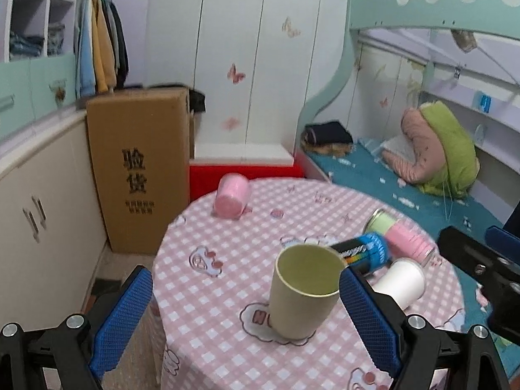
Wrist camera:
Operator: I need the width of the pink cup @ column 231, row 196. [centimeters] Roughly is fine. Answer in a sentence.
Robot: Side to side, the width of the pink cup @ column 231, row 196 is about 6cm.
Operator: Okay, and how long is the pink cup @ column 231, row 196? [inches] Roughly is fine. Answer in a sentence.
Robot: The real-world length of the pink cup @ column 231, row 196 comes to approximately 4in.
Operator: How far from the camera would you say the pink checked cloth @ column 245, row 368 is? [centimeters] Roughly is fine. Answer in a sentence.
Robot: Looking through the camera, the pink checked cloth @ column 245, row 368 is about 24cm away.
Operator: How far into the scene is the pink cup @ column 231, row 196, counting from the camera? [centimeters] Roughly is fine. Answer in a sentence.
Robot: The pink cup @ column 231, row 196 lies at roughly 47cm from the camera.
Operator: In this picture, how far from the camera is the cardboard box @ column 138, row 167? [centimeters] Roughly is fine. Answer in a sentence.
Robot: Measured from the camera, the cardboard box @ column 138, row 167 is 108cm away.
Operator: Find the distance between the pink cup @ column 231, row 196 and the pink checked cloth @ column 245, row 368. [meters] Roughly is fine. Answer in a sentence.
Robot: The direct distance between the pink cup @ column 231, row 196 and the pink checked cloth @ column 245, row 368 works out to 0.30m.
